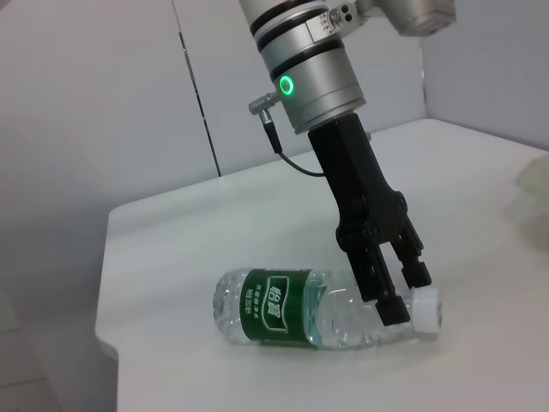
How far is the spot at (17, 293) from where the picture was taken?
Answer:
The camera is 34.6 in from the spot at (17, 293).
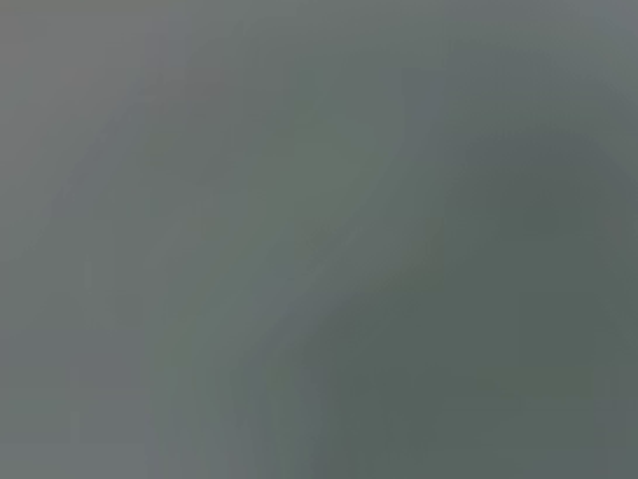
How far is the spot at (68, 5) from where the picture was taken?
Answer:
The camera is 8.0 in from the spot at (68, 5).
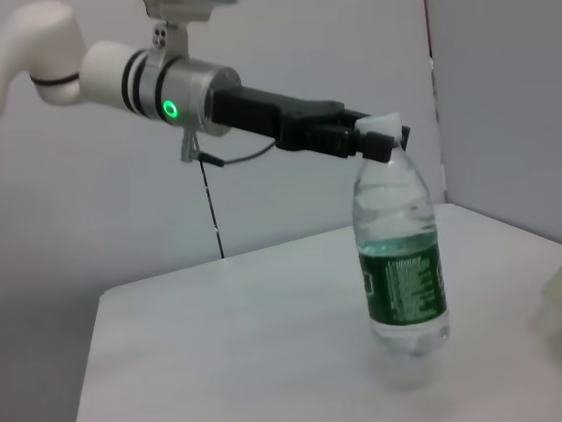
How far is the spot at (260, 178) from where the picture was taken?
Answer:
The camera is 34.5 in from the spot at (260, 178).
